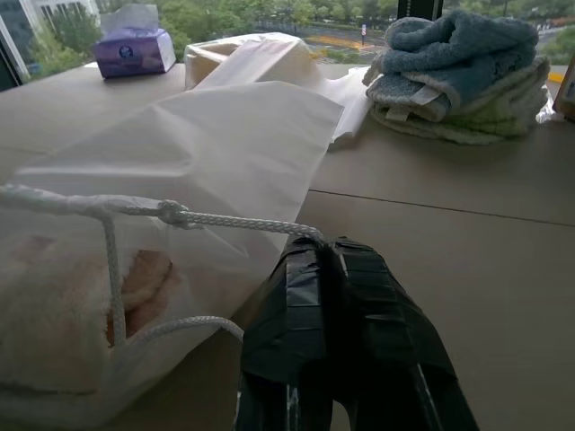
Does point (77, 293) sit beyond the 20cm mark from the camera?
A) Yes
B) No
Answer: B
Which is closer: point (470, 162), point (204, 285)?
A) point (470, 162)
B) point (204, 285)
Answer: B
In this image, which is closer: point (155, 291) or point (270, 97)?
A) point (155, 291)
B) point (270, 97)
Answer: A
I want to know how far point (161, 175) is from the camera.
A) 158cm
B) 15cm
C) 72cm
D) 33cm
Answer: B
